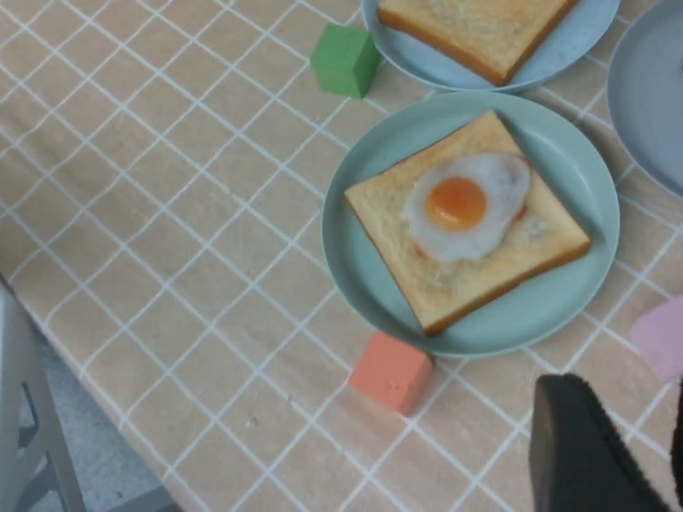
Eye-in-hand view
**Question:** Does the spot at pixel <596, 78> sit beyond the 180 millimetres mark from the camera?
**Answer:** yes

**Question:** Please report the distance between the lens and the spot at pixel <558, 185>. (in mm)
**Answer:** 416 millimetres or so.

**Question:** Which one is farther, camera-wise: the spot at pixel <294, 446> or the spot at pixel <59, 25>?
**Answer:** The more distant is the spot at pixel <59, 25>.

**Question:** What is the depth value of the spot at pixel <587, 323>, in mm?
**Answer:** It's 382 millimetres away.

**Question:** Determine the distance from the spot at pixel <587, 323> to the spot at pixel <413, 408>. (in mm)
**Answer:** Best guess: 116 millimetres.

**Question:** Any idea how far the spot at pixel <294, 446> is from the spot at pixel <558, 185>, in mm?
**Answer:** About 236 millimetres apart.

